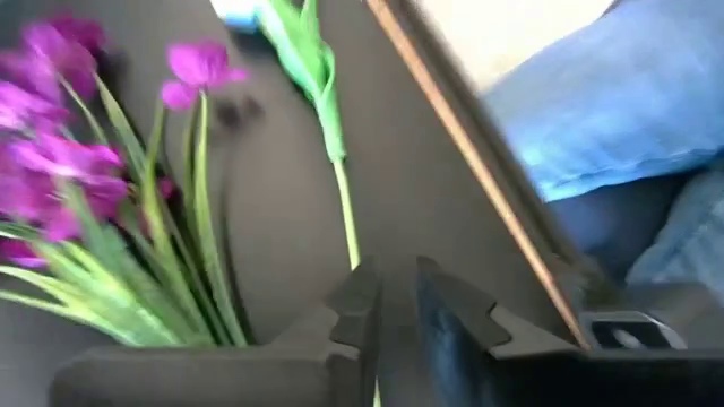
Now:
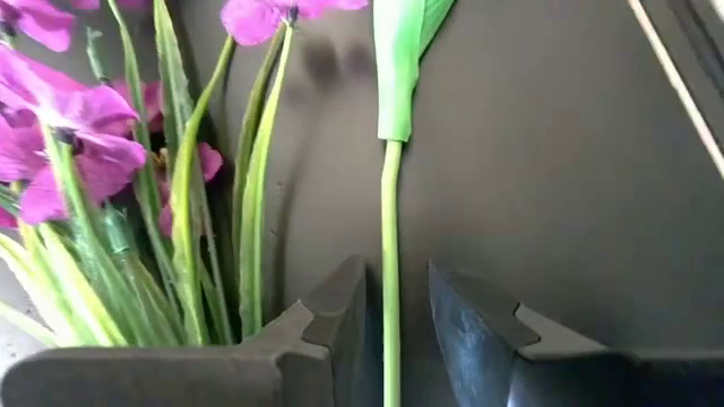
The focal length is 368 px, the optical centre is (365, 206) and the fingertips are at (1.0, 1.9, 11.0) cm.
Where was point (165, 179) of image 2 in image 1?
[136, 203]
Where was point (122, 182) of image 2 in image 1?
[104, 208]
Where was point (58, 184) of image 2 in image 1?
[73, 213]
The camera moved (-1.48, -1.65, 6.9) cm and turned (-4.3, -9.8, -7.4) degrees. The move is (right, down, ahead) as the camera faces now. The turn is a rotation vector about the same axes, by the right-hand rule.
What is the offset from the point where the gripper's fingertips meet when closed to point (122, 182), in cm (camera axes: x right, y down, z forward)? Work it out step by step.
In image 1: (104, 208)
Lens distortion: small
Corrected for the turn = (104, 208) rotated by (4.3, 9.8, 7.4) degrees = (191, 155)
Parallax in x = 191 - 122 = 69 px
Pixels from centre = 191 - 365 = -174 px
Depth = (focal length * move right - pixels from centre * move ahead) / parallax = (368 * (-1.48) - (-174) * 6.9) / 69 = (-544.64 - (-1200.6)) / 69 = 655.96 / 69 = 9.5 cm
Right of the camera = (x - centre x) * depth / focal length = (122 - 365) * 9.5 / 368 = -6.3 cm
Down from the camera = (y - centre y) * depth / focal length = (182 - 206) * 9.5 / 368 = -0.6 cm
From the fingertips = (right, down, depth) - fingertips = (-6.3, -0.6, 9.5) - (1.0, 1.9, 11.0) = (-7.3, -2.5, -1.5) cm
Between the fingers? no
